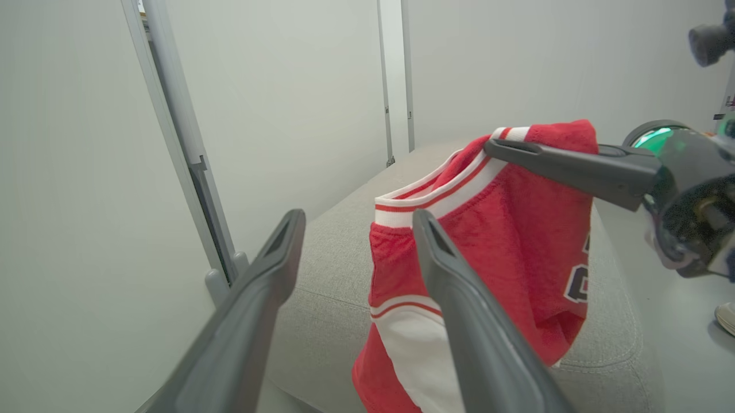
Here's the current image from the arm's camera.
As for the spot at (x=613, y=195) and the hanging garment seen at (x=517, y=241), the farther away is the hanging garment seen at (x=517, y=241).
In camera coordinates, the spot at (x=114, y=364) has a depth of 48.4 cm.
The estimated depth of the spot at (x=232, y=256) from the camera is 71.0 cm.
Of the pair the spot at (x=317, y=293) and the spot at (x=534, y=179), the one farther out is the spot at (x=317, y=293).
